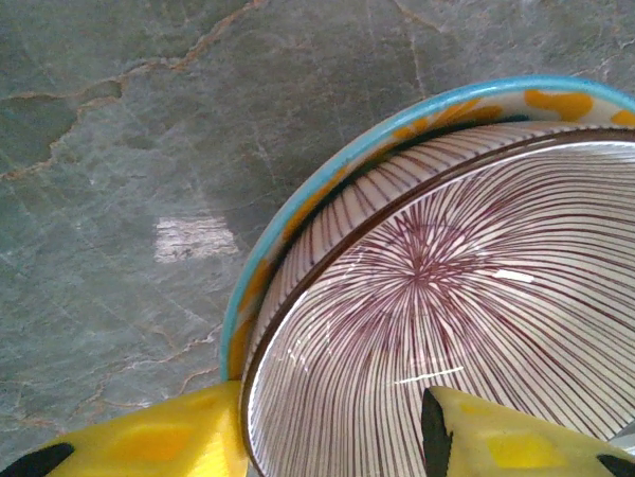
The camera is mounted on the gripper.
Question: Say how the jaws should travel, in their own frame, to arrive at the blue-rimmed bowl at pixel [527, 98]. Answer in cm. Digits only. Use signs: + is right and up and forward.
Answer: [3.5, 6.5, 1.4]

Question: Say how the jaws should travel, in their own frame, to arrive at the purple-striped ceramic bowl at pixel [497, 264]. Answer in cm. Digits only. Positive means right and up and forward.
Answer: [4.9, 1.4, 4.5]

